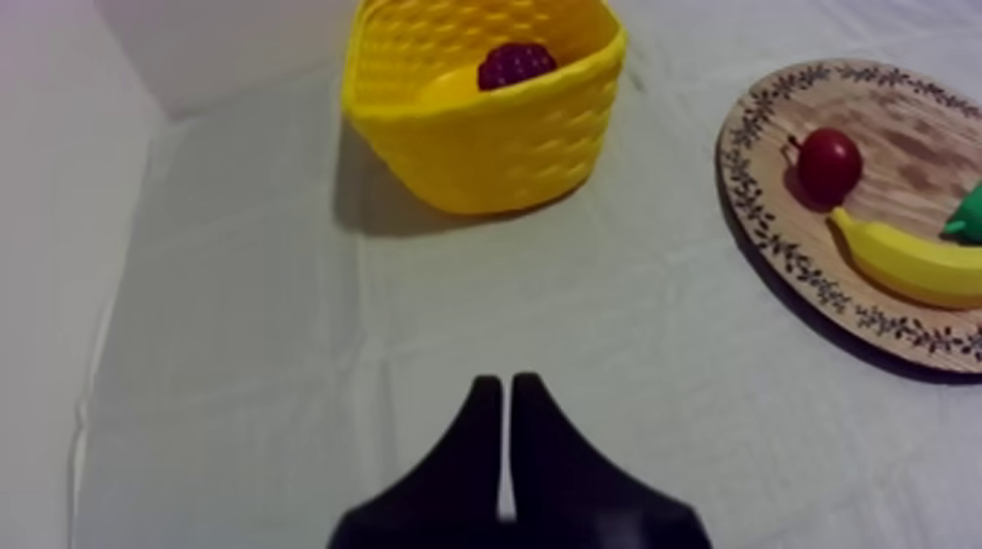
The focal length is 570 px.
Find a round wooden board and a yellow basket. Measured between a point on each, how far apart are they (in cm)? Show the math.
Round wooden board: pixel (895, 137), depth ~ 37.7 cm
Yellow basket: pixel (499, 145), depth ~ 34.2 cm
Difference in the image plane ~ 33.9 cm
Depth difference = 37.7 - 34.2 = 3.5 cm
Straight-line distance = sqrt(difference in the image plane**2 + depth difference**2) = sqrt(33.9**2 + 3.5**2) = 34.1 cm
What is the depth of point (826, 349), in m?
0.297
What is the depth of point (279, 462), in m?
0.323
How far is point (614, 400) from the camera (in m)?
0.309
